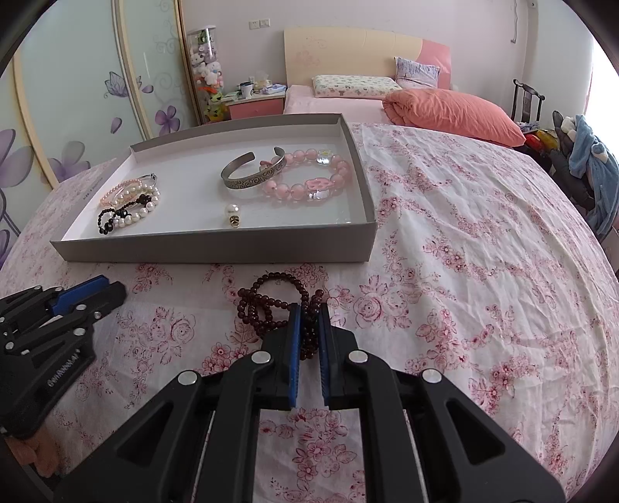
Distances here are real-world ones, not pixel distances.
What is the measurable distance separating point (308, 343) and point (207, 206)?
15.2 cm

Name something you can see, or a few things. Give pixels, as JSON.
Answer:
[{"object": "dark red bead bracelet", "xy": [267, 306]}]

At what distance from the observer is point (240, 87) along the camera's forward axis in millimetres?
1675

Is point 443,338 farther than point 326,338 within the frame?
Yes

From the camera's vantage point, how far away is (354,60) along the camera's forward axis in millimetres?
1490

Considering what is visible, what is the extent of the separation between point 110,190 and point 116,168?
44 mm

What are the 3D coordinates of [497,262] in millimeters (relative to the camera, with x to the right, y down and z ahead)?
(151, 9, 147)

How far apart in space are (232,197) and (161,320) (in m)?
0.123

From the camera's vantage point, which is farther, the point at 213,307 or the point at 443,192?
the point at 443,192

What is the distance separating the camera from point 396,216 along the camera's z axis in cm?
17.9

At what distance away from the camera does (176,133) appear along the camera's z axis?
0.273 metres

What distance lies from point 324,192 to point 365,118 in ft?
3.893

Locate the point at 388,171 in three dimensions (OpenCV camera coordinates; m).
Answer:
(0.081, -0.081, 0.224)

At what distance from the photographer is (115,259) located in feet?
0.510

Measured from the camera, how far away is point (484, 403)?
0.085 m

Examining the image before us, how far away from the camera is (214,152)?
0.887 feet

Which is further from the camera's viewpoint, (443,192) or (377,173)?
(377,173)

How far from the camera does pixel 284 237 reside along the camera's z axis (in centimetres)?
13.4
